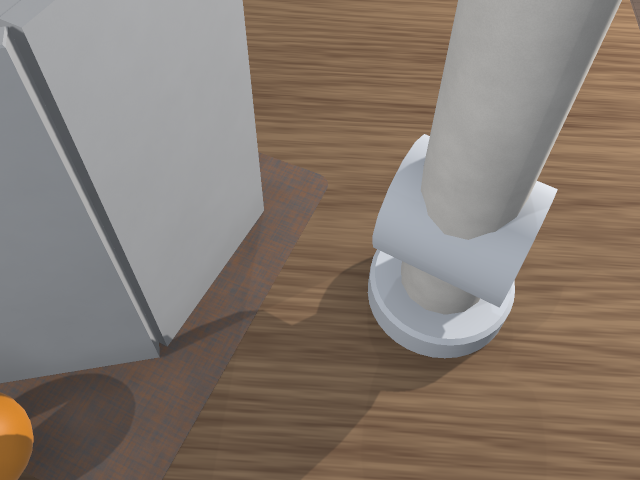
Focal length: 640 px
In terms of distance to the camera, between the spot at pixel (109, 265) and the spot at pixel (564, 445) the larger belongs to the spot at pixel (564, 445).
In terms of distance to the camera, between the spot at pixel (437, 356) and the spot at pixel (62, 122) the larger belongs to the spot at pixel (437, 356).
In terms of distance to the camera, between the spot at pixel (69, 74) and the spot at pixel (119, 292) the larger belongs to the spot at pixel (119, 292).
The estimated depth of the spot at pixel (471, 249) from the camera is 44 centimeters.
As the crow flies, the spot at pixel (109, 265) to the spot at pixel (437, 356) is 29 centimeters.
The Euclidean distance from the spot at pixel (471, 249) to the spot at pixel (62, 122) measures 27 centimeters.
